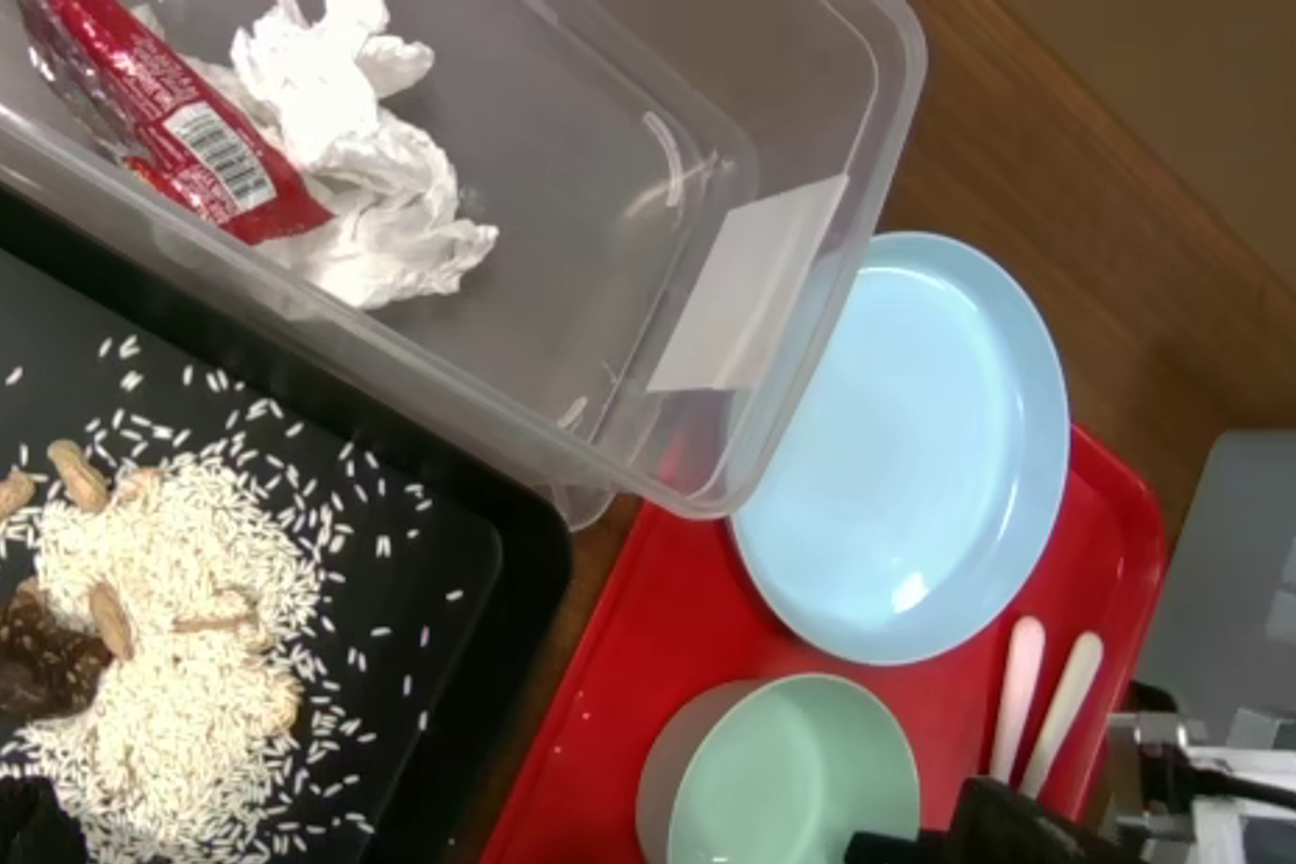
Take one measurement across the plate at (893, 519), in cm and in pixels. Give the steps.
True span ~ 18.8 cm
Edges: (828, 652), (1014, 283)
Span in pixels = sqrt((1014 - 828)**2 + (652 - 283)**2) = 413 px
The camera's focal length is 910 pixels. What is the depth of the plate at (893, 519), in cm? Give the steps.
Distance = focal length * true span / span in pixels = 910 * 18.8 / 413 = 41.4 cm
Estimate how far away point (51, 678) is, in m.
0.265
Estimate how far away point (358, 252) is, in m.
0.288
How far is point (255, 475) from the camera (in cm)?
30.9
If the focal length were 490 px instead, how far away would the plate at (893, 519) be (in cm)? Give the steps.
Distance = focal length * true span / span in pixels = 490 * 18.8 / 413 = 22.3 cm
